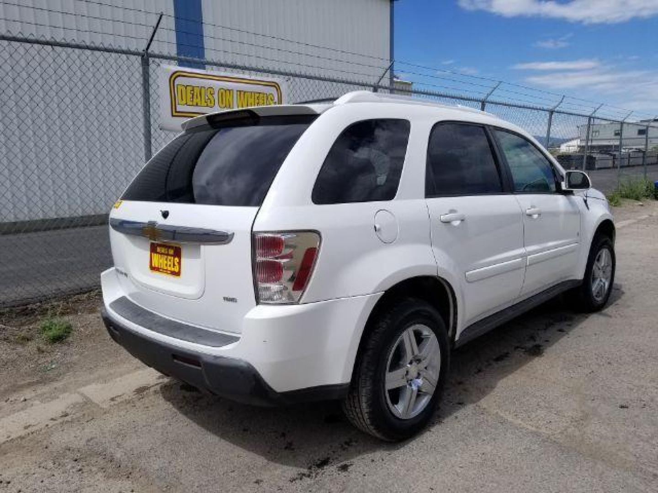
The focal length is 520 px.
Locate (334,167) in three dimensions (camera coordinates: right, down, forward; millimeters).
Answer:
(27, -374, 2463)

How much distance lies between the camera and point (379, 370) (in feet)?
8.23

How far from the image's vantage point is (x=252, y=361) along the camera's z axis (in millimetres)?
2213

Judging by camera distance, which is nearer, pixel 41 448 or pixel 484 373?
pixel 41 448

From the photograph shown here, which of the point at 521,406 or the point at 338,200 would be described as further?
the point at 521,406

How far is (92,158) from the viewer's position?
35.0 ft

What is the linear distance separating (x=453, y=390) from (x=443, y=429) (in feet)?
1.59

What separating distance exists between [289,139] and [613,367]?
2.82 metres

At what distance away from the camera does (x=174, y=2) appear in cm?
1147

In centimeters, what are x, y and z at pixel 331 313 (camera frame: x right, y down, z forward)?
(1, 30, 229)

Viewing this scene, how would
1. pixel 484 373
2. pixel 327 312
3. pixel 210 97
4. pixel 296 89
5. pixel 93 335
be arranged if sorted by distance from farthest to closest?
pixel 296 89 > pixel 210 97 > pixel 93 335 > pixel 484 373 > pixel 327 312

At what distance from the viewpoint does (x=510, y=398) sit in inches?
127

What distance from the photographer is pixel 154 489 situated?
2428mm

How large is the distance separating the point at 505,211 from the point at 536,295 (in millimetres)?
902

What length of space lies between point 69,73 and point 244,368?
985 cm

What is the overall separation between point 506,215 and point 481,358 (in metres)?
1.11

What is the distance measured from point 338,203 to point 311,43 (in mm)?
13165

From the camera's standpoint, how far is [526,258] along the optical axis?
12.0ft

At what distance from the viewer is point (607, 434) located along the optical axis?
279cm

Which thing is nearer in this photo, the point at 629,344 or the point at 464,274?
the point at 464,274

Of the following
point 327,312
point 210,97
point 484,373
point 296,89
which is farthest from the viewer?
point 296,89

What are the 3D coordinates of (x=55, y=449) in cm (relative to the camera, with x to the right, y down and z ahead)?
(-146, 109, 279)

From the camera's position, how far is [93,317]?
467 cm
